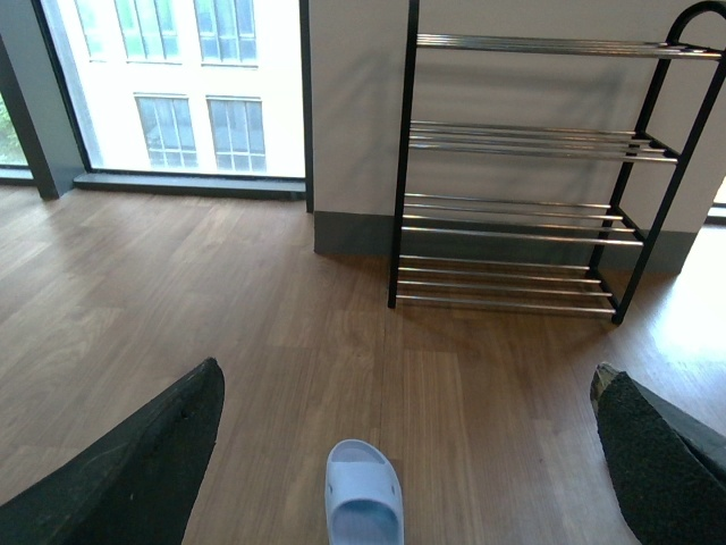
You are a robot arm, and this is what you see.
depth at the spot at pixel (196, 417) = 0.085m
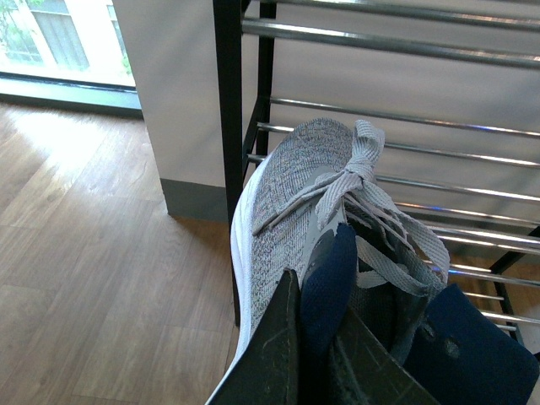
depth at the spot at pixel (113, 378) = 0.544m
